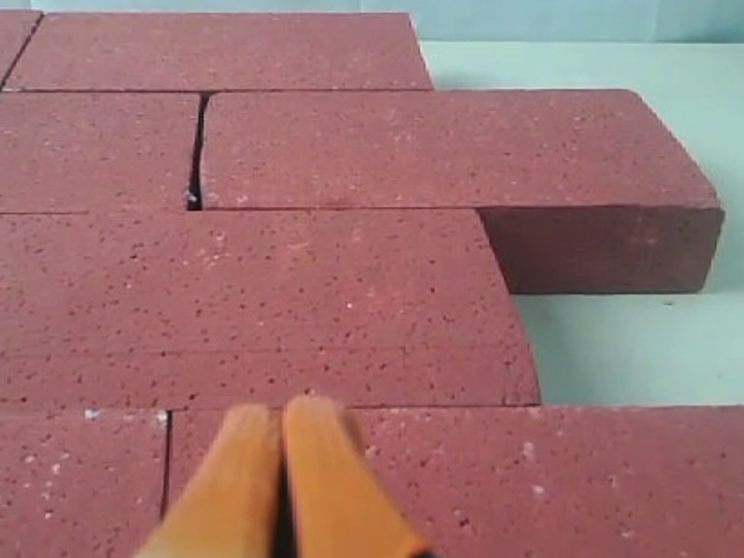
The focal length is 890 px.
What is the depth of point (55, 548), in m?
0.247
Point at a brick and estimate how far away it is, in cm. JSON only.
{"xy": [593, 204], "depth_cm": 39.4}
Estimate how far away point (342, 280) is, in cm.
34.8
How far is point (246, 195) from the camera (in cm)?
40.1
